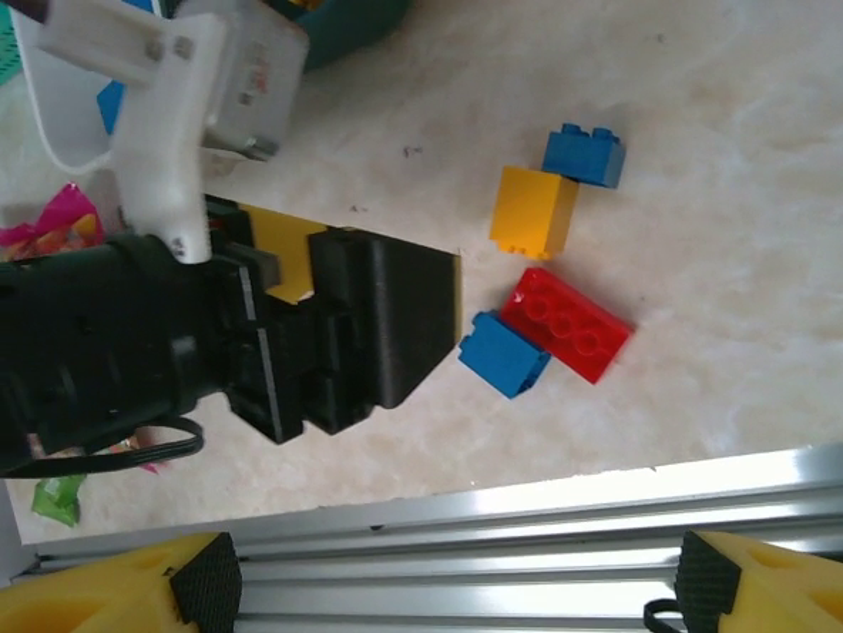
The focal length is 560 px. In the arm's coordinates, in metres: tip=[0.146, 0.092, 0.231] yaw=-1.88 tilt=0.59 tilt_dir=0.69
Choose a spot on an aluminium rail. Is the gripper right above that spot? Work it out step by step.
Aluminium rail: pixel (570, 515)
Where the gripper would land: (671, 363)
Offset right in the image: about -0.051 m
Offset up in the image: about -0.095 m
Image right, in the arm's axes = (cos(yaw), sin(yaw)) = (cos(-1.88), sin(-1.88)) = (-0.304, -0.953)
Image up, in the arm's axes = (-sin(yaw), cos(yaw)) = (0.953, -0.304)
Move = offset right * image right + offset up * image up = -0.051 * (-0.304, -0.953) + (-0.095) * (0.953, -0.304) = (-0.075, 0.077) m
Target = tip + move = (0.146, 0.092) + (-0.075, 0.077) = (0.071, 0.169) m
Distance to move = sqrt((-0.075)^2 + 0.077^2) = 0.107 m
Lined up (within 0.02 m)? 0.107 >= 0.02, so no
